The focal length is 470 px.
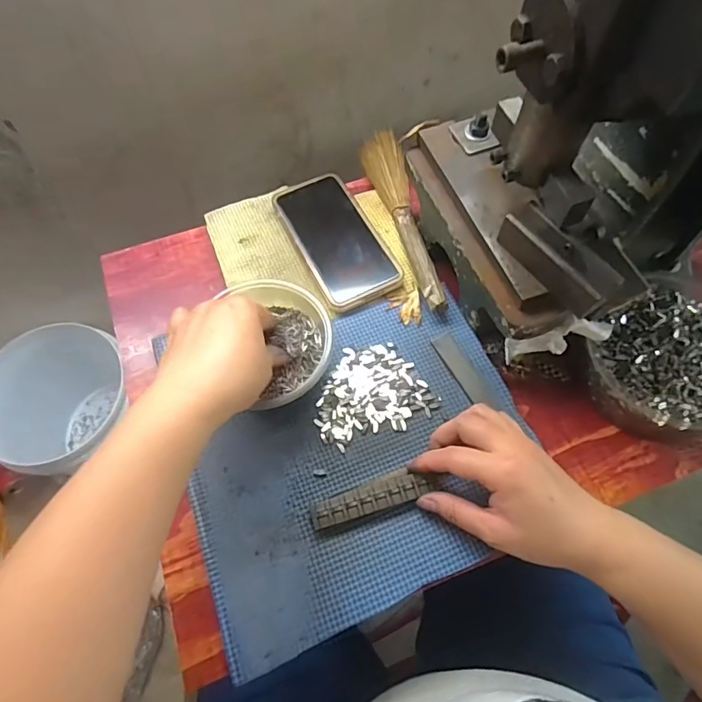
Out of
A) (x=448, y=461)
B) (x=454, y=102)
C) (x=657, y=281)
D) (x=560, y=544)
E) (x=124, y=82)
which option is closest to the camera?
(x=560, y=544)

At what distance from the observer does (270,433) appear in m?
0.39

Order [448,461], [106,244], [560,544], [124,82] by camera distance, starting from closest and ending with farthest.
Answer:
[560,544], [448,461], [124,82], [106,244]

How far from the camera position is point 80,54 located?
0.51 meters

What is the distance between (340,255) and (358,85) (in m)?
0.27

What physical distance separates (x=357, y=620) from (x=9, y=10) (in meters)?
0.63

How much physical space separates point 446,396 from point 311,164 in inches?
16.94

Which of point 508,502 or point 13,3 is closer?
point 508,502

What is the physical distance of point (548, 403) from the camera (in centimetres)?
41.3

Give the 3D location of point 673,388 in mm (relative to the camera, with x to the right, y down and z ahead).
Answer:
(255, 30, 375)

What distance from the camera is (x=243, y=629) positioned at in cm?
33.3

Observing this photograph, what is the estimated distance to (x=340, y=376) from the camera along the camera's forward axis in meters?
0.41

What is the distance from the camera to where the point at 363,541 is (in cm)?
35.5

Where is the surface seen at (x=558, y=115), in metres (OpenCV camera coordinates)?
(0.128, -0.145, 0.295)

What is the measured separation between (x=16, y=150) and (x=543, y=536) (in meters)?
0.69

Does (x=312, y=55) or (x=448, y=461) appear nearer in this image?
(x=448, y=461)

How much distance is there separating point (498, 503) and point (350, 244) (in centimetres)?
27.3

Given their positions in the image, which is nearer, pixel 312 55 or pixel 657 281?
pixel 657 281

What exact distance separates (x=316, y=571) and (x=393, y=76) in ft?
1.85

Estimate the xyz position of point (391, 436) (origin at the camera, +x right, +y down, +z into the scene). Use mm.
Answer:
(34, 71, 390)

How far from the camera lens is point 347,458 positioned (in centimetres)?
38.3

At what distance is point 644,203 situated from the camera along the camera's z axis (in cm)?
38.1

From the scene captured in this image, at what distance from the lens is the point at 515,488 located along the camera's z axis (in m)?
0.31
